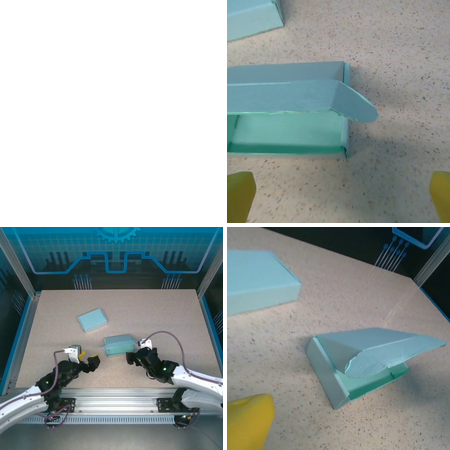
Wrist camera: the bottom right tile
[INFO] the closed box at (248, 282) camera range: 0.275 meters
[INFO] the closed box at (248, 282) left/right of gripper: left
[INFO] Up/down to aim the jaws at the closed box at (248, 282) (camera frame): up
